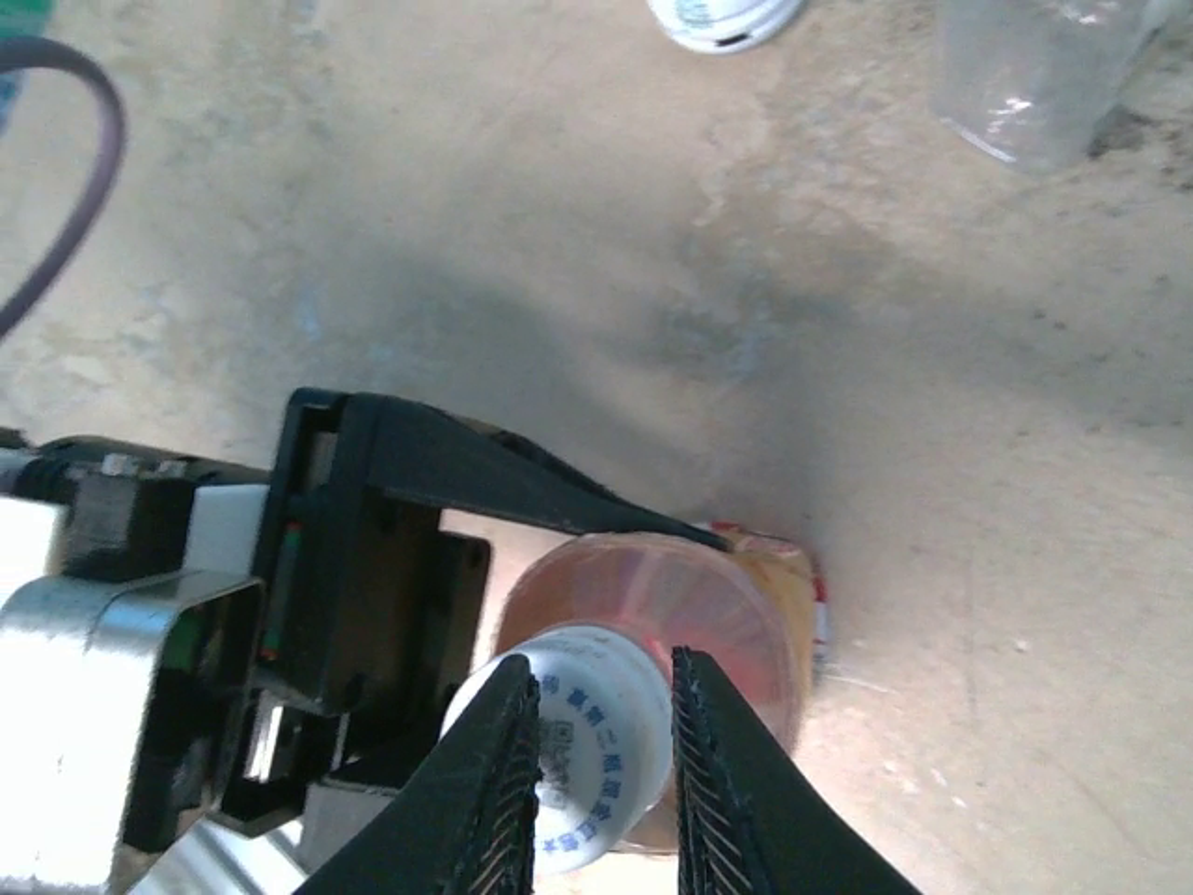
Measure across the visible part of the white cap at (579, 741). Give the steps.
True span ≈ 2.8 cm
Edges: (518, 648), (634, 823)
Span in pixels = sqrt((634 - 518)^2 + (823 - 648)^2) = 210 px
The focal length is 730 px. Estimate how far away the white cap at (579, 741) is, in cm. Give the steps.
Distance = focal length * true span / span in pixels = 730 * 2.8 / 210 = 9.7 cm
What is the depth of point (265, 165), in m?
0.396
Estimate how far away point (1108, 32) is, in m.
0.251
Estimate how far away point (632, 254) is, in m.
0.308
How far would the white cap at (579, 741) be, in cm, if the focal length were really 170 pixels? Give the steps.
Distance = focal length * true span / span in pixels = 170 * 2.8 / 210 = 2.3 cm
